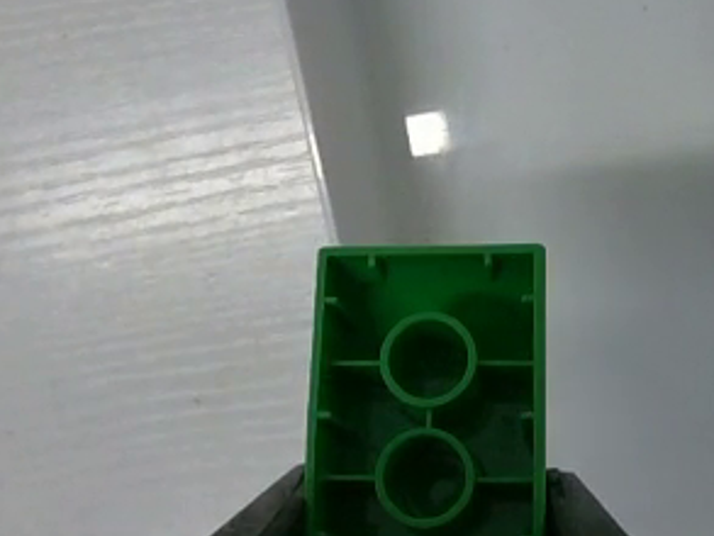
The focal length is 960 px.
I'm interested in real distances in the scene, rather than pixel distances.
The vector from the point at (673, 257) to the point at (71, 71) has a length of 14 centimeters.
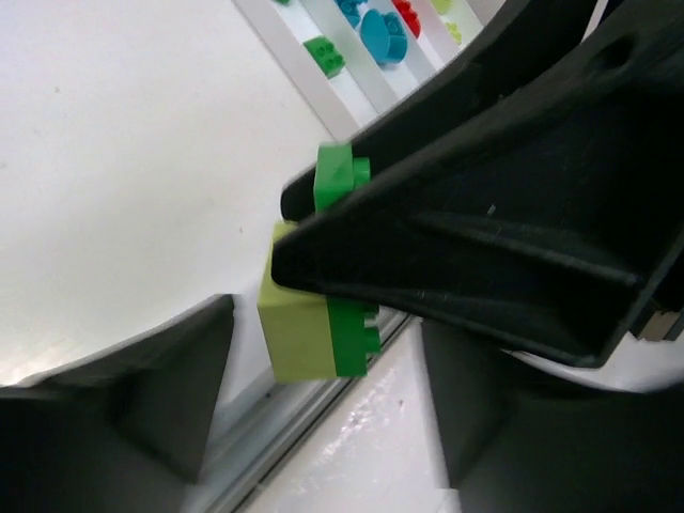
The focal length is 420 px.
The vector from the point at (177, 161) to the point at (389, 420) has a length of 30 centimeters.
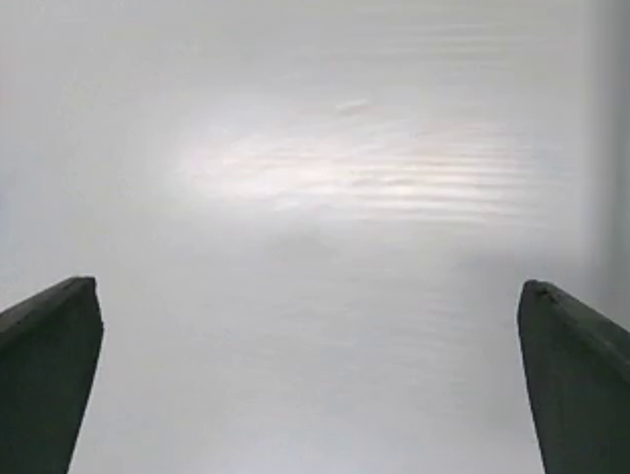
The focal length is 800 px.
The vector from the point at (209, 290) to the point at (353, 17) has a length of 13 centimeters.
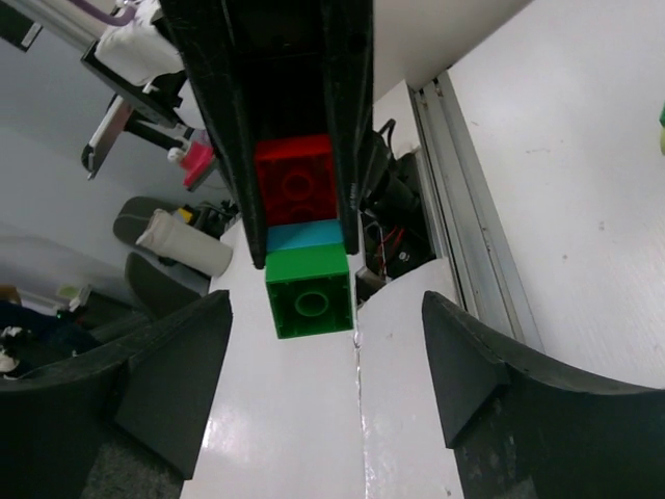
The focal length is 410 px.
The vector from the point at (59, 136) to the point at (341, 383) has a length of 255 centimeters.
